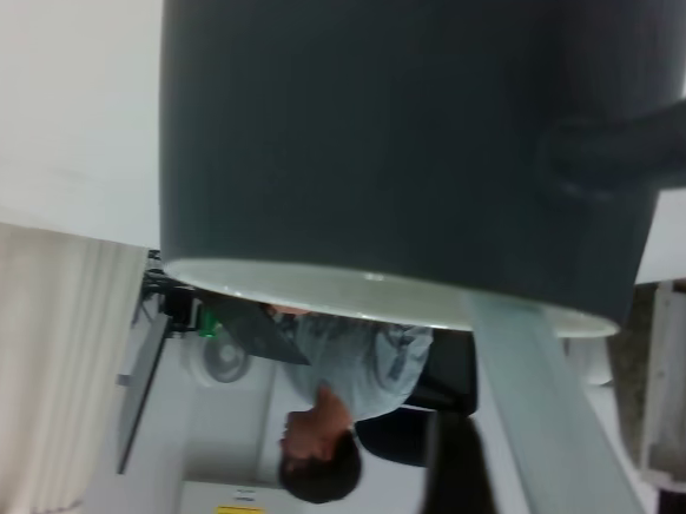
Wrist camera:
Operator: I want to know how far pixel [226, 486] is from the camera. [centimetres]
Robot: Roughly 350.5 centimetres from the viewpoint.
Operator: Tell me the distance between the camera and the cup located at [402, 132]. [centimetres]
Robot: That's 9.7 centimetres.
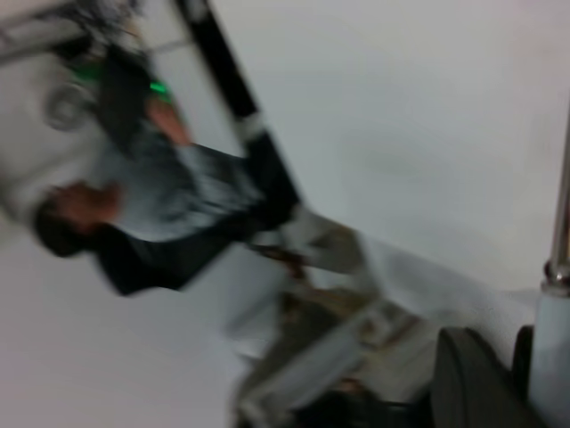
Operator: I want to know how far pixel [51, 384] is from the camera. [centimetres]
Robot: Roughly 226.5 centimetres from the viewpoint.
Operator: Tell me the distance between the camera and pixel [460, 242]. [centimetres]
Robot: That's 55.2 centimetres.
